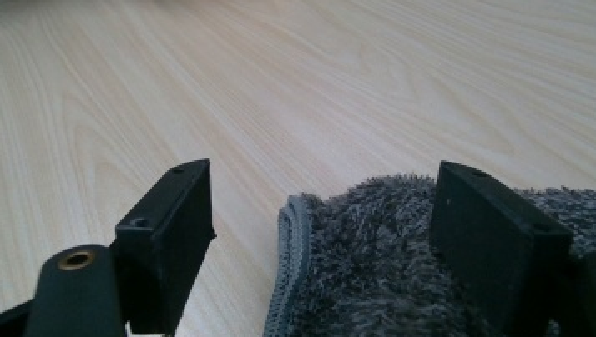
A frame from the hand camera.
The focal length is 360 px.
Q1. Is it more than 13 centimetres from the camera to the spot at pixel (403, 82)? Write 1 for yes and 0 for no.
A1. 1

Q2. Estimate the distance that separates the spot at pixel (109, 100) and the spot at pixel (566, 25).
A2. Around 30.9 centimetres.

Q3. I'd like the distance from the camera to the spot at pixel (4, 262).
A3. Depth: 17.0 centimetres.

